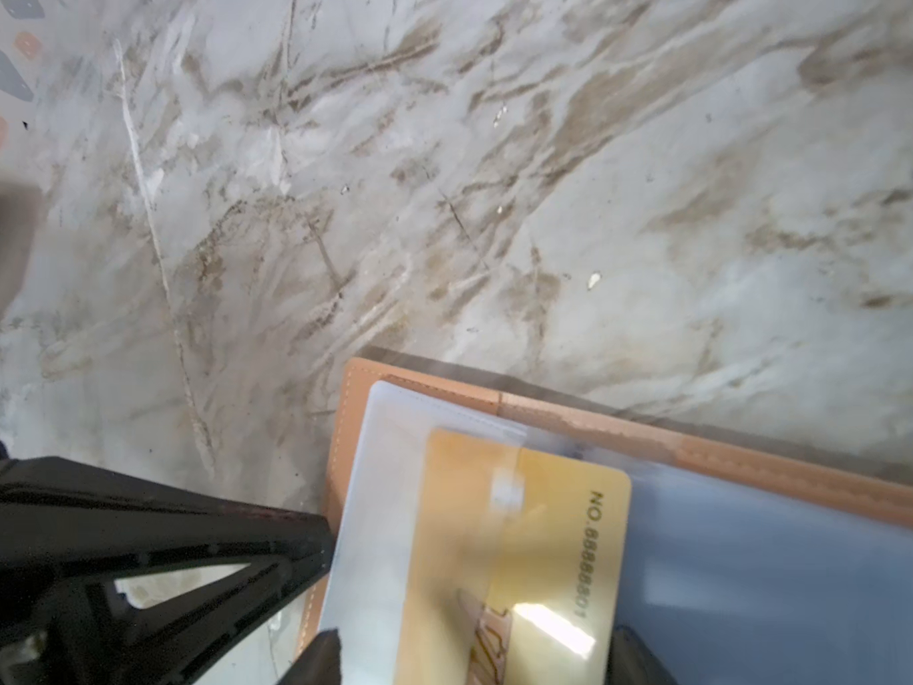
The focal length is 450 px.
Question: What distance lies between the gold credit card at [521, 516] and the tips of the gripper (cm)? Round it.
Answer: approx 3cm

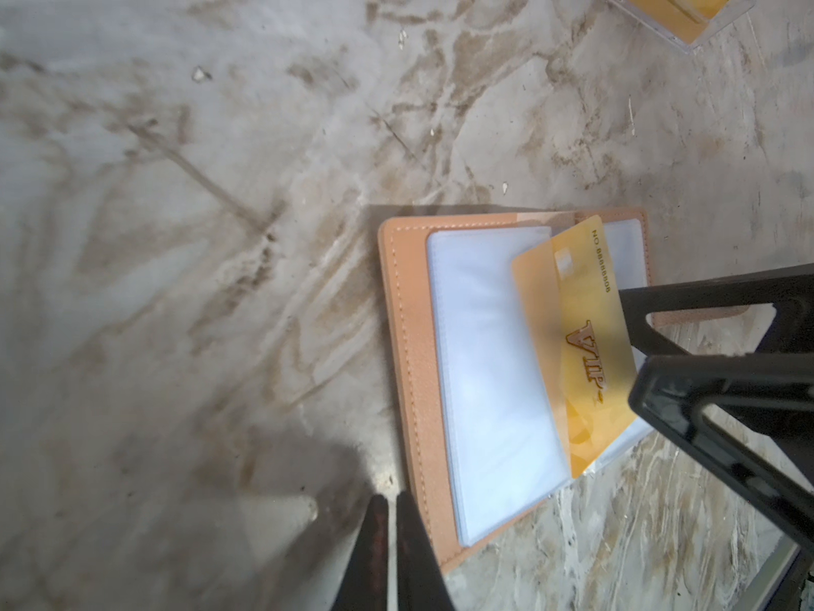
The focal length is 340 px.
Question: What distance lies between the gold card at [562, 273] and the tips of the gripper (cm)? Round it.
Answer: approx 10cm

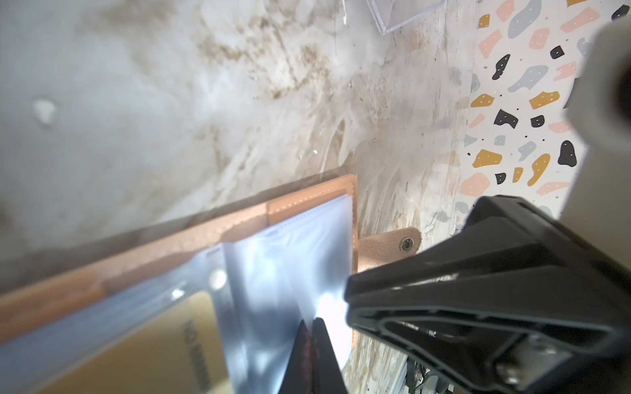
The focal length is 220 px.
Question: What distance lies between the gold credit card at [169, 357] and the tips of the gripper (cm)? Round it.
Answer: approx 6cm

